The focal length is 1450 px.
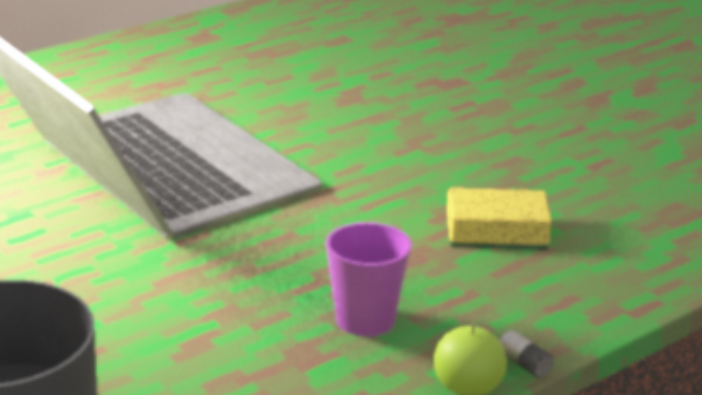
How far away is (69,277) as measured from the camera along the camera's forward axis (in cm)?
150.3

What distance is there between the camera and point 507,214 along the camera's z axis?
157.1cm

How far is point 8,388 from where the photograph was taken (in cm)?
117.4

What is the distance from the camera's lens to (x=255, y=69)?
199.6 cm

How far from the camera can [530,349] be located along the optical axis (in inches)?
53.68

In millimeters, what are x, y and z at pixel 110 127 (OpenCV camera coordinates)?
(-299, -88, 1796)

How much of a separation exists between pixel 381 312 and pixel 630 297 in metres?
0.28

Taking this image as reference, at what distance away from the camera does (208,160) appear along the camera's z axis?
67.80 inches

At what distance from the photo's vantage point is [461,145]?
1.80 meters

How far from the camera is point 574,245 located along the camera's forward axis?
5.215 feet

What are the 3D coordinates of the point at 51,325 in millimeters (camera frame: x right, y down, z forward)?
(-277, 118, 1329)

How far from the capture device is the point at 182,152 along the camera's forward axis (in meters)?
1.74

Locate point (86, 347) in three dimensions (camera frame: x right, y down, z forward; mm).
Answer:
(-225, 128, 1226)

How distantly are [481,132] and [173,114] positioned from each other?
392mm
